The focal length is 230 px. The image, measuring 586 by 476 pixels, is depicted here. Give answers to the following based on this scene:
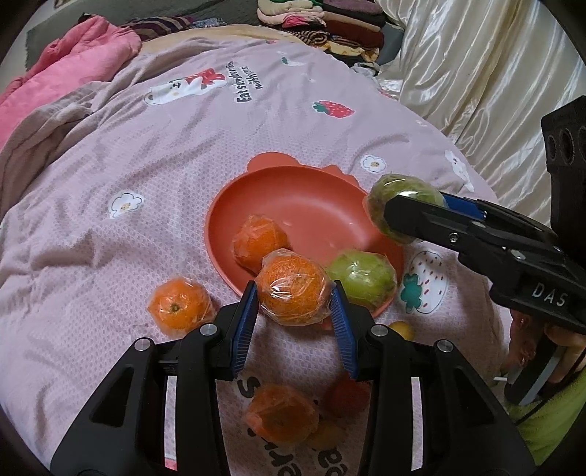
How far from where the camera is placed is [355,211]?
0.649ft

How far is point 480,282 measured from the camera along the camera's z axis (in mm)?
198

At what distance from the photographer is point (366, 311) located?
3.60 inches

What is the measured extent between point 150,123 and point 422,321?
0.376 metres

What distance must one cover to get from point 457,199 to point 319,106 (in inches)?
10.77

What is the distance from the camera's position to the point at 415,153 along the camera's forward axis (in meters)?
0.289

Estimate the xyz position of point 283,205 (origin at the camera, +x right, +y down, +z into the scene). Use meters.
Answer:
(-0.008, -0.025, 0.197)

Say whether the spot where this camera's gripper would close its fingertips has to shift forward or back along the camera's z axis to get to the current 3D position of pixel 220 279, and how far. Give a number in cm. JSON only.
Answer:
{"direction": "forward", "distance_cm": 2.3}

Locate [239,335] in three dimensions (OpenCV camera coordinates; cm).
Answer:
(-2.0, 3.8, 7.7)

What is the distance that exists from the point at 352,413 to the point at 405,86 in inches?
59.21

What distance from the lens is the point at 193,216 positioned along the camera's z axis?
0.177m

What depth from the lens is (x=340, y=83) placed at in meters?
0.425

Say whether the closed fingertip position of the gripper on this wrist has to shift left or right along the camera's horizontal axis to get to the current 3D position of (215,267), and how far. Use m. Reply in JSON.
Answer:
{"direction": "left", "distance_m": 0.052}

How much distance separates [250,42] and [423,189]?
0.796 m

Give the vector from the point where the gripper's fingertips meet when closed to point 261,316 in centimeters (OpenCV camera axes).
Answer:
(-2.1, 2.2, 1.7)

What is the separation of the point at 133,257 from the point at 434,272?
0.268 meters

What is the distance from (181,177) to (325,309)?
0.173m

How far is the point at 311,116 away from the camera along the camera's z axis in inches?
11.59

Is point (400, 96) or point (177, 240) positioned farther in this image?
point (400, 96)

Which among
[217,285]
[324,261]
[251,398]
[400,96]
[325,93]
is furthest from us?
[400,96]

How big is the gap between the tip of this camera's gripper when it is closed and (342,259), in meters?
0.040

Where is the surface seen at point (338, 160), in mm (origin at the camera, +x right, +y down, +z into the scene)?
(52, -84, 244)

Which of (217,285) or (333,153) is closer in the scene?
(217,285)

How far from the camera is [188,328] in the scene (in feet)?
0.365

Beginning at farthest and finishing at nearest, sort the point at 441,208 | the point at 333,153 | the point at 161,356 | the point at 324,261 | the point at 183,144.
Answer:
the point at 333,153 → the point at 183,144 → the point at 324,261 → the point at 441,208 → the point at 161,356

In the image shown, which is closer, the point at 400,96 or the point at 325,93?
the point at 325,93

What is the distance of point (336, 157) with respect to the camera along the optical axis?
24.6cm
